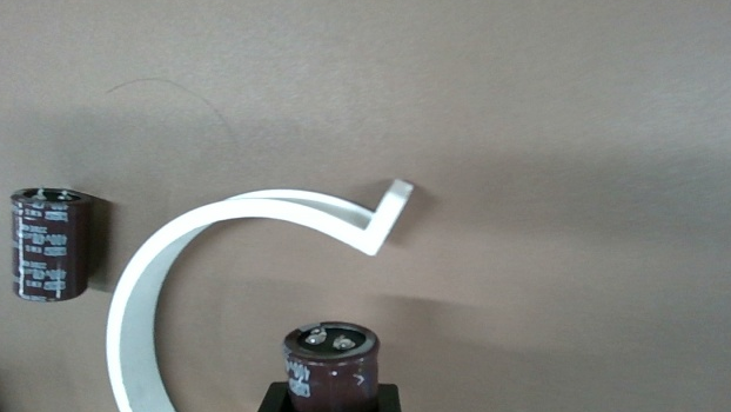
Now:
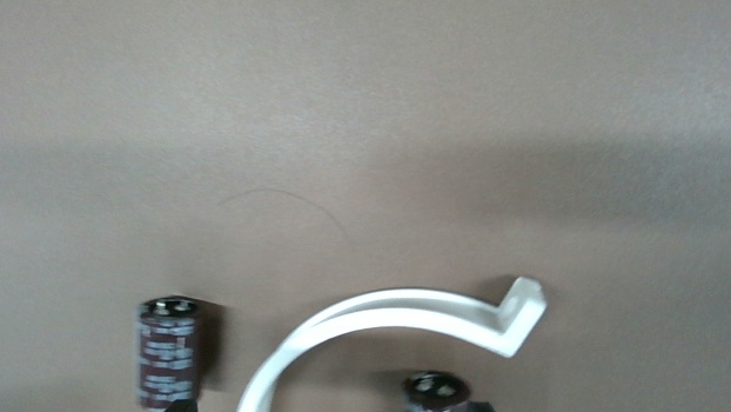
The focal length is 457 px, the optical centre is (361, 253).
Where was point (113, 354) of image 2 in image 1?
[2, 249]
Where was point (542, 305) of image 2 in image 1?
[405, 197]
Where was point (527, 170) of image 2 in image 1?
[410, 70]
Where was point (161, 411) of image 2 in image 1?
[34, 298]
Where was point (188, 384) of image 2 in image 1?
[63, 273]
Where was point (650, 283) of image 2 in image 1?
[527, 196]
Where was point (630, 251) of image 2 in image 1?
[509, 161]
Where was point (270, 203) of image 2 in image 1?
[158, 94]
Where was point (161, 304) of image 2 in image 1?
[40, 191]
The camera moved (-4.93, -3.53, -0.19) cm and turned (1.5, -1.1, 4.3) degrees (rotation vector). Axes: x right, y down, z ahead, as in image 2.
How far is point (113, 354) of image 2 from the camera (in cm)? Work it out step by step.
Same point in image 1: (2, 249)
Lens distortion: small
Corrected for the turn = (2, 249) rotated by (-1.5, 1.1, -4.3) degrees = (17, 287)
Parallax in x = 17 - 113 = -96 px
Pixels from centre = 17 - 361 = -344 px
Depth = (focal length * move right - pixels from centre * move ahead) / parallax = (457 * (-4.93) - (-344) * (-0.19)) / (-96) = (-2253.01 - 65.36) / (-96) = -2318.37 / (-96) = 24.1 cm
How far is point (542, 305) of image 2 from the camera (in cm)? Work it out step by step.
Same point in image 1: (405, 197)
Lens distortion: small
Corrected for the turn = (405, 197) rotated by (-1.5, 1.1, -4.3) degrees = (410, 206)
Parallax in x = 410 - 542 = -132 px
Pixels from centre = 410 - 361 = 49 px
Depth = (focal length * move right - pixels from centre * move ahead) / parallax = (457 * (-4.93) - 49 * (-0.19)) / (-132) = (-2253.01 - (-9.31)) / (-132) = -2243.7 / (-132) = 17.0 cm
